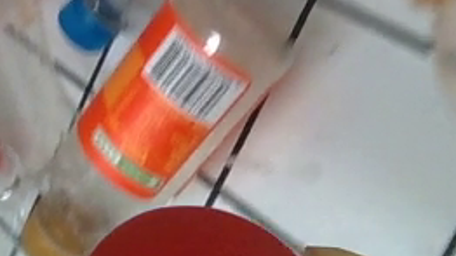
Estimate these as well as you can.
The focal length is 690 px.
**How wide must the gripper open to fit around the orange-label bottle at pixel (164,98)?**
~1.9 inches.

**what depth is the orange-label bottle at pixel (164,98) at**
~10.8 inches.

